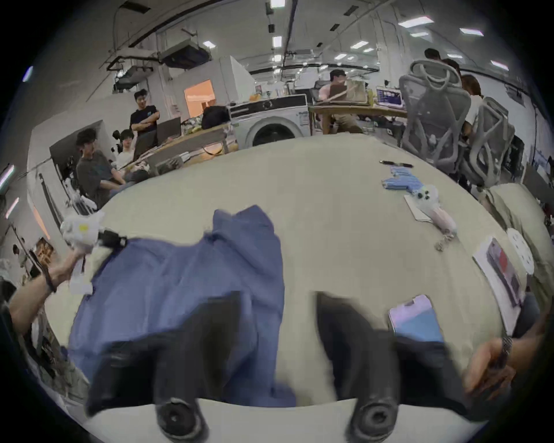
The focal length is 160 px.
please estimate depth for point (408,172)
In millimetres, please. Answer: 392
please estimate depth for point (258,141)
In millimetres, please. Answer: 1199
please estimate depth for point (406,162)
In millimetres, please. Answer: 455
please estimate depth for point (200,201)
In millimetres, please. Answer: 452
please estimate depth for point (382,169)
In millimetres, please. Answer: 430
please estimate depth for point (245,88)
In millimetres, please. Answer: 5147
